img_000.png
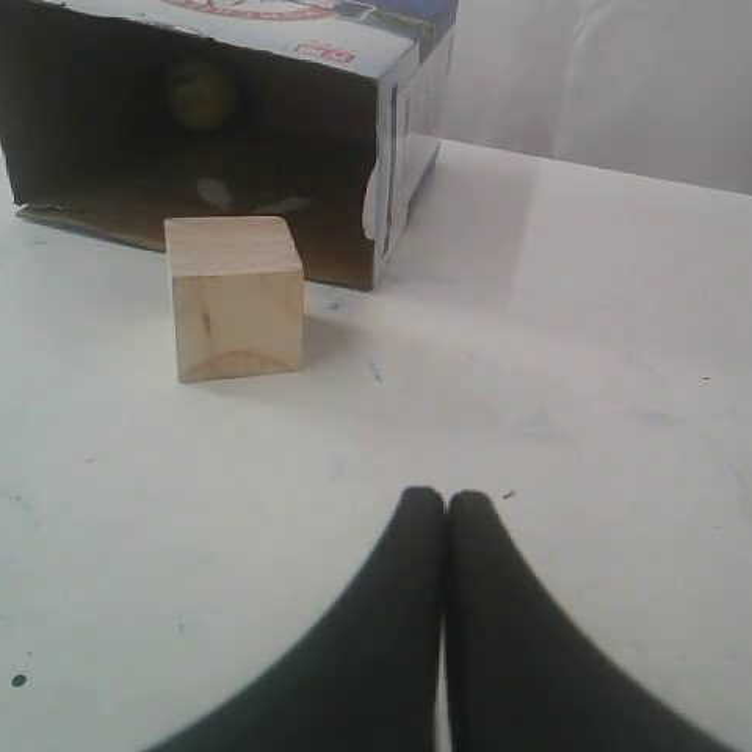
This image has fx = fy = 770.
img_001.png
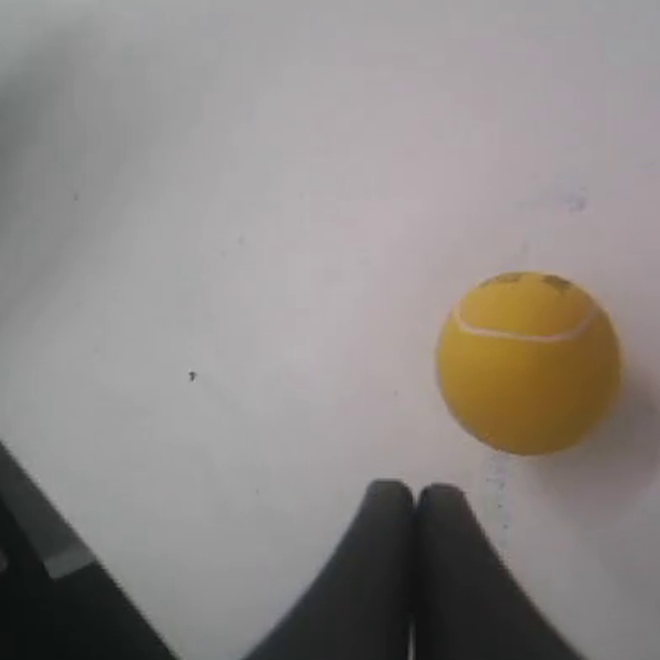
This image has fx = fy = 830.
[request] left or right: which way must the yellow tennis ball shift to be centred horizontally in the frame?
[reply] Left
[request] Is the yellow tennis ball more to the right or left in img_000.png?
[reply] Left
